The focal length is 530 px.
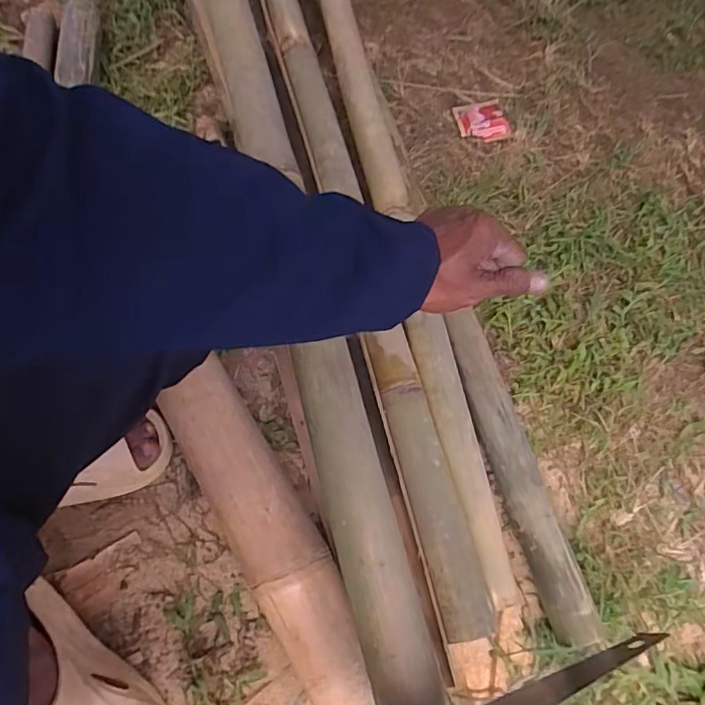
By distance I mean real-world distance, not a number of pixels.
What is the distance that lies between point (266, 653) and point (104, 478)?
0.261m

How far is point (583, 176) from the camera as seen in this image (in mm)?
836

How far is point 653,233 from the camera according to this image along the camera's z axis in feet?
2.612

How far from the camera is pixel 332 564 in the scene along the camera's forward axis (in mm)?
541

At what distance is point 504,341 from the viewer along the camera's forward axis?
731 mm

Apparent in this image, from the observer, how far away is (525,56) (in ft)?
2.999

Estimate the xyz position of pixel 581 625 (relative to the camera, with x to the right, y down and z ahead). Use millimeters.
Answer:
(243, 290, 558)

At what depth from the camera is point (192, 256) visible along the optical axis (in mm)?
328

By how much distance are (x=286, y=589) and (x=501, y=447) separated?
0.295m

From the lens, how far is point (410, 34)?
923 millimetres

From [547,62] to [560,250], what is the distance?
0.378 m

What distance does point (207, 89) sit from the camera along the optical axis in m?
0.870

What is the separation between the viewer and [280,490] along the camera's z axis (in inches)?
22.09

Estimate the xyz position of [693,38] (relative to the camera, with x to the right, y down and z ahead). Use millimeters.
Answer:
(618, -569, 951)

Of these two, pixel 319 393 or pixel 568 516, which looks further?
pixel 568 516

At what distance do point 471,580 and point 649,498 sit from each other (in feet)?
0.960

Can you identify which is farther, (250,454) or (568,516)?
(568,516)

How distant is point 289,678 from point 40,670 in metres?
0.243

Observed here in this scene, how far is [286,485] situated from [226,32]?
2.042 ft

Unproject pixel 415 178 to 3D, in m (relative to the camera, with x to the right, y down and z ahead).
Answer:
(0.095, -0.261, 0.786)

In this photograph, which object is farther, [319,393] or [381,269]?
[319,393]

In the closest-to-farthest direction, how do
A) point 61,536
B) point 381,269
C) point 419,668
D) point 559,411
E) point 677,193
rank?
point 381,269
point 419,668
point 61,536
point 559,411
point 677,193

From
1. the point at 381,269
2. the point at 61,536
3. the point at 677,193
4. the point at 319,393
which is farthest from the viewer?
the point at 677,193
